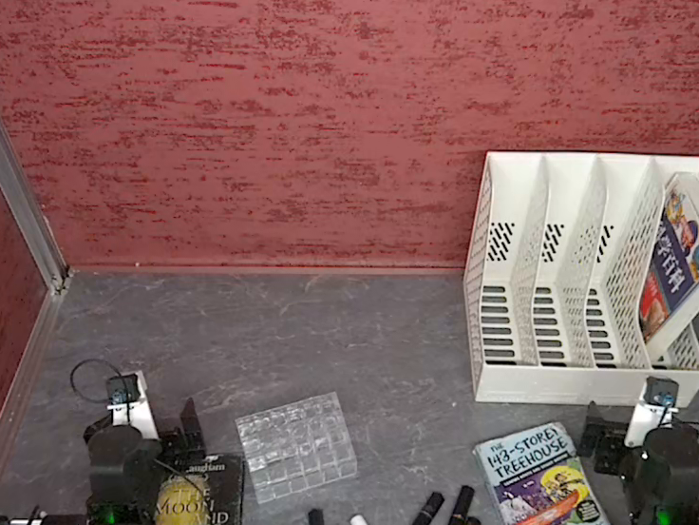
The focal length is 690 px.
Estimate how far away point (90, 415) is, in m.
1.045
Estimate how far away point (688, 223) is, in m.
0.982
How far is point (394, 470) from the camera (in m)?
0.987
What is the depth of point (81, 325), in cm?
116.7
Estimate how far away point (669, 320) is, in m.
1.022
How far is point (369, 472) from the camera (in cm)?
98.7
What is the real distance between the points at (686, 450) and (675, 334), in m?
0.357
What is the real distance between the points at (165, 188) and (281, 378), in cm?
36.8
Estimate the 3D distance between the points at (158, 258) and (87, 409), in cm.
33.4
